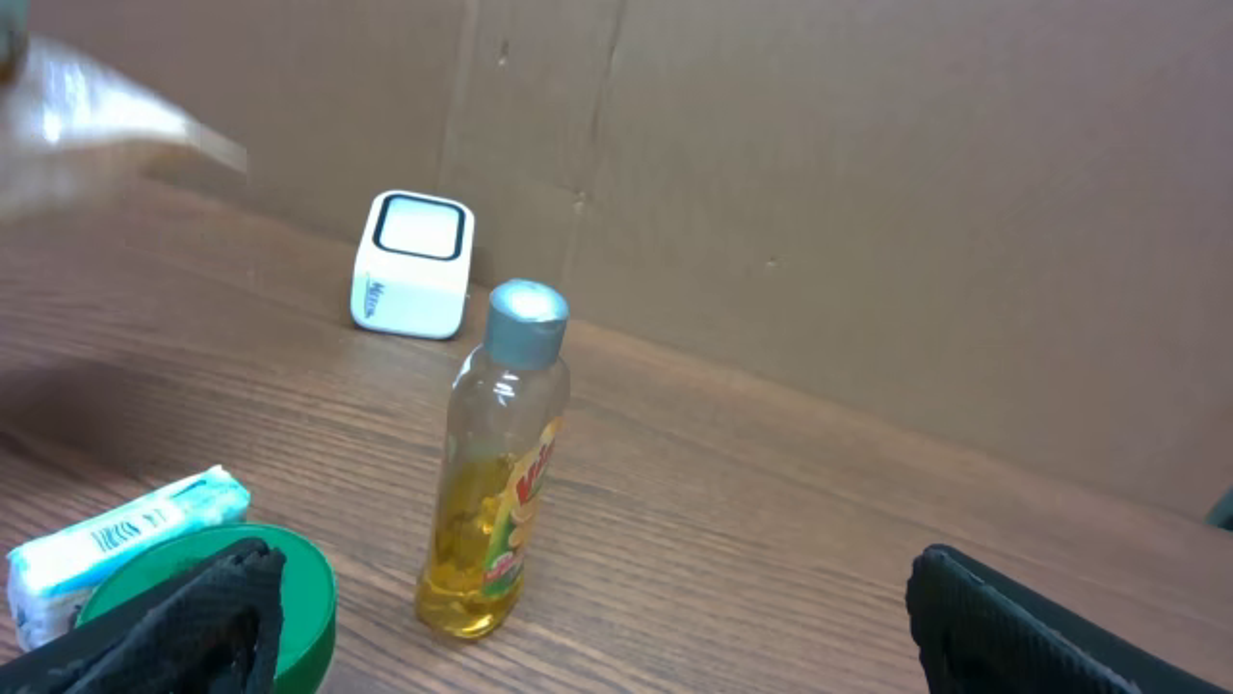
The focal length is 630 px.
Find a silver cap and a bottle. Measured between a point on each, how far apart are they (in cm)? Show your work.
Silver cap: at (528, 309), depth ~ 23.4 cm
Bottle: at (511, 384), depth ~ 23.9 cm
Offset in the image plane ~ 2.9 cm
Depth offset = 23.9 - 23.4 = 0.5 cm
Total distance = sqrt(offset in the image plane**2 + depth offset**2) = sqrt(2.9**2 + 0.5**2) = 2.9 cm
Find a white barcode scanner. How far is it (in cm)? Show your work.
Location: (413, 259)
Edges: (358, 256), (467, 272)
Apparent size = sqrt((467 - 358)**2 + (272 - 256)**2) = 110 px
Physical size ~ 8.6 cm
Depth = focal length * physical size / apparent size = 630 * 8.6 / 110 = 49.3 cm
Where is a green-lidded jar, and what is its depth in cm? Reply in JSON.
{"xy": [311, 588], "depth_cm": 19.4}
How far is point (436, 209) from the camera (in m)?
0.564
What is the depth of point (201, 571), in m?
0.079
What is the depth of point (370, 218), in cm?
53.3
